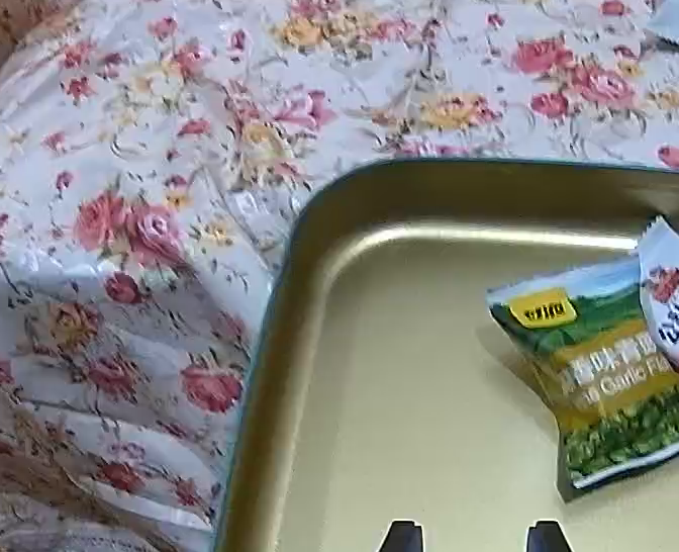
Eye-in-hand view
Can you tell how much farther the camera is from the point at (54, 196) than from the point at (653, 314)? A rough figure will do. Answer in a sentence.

Relative to the point at (653, 314), the point at (54, 196) is further back by 3 inches.

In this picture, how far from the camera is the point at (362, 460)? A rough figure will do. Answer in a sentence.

The range from the camera to the point at (362, 460) is 9 inches.

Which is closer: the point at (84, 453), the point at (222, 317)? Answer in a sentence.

Weighing the point at (84, 453) against the point at (222, 317) for camera distance, the nearer is the point at (222, 317).

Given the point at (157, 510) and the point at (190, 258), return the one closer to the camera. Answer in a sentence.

In this photo, of the point at (157, 510) and the point at (190, 258), the one closer to the camera is the point at (190, 258).

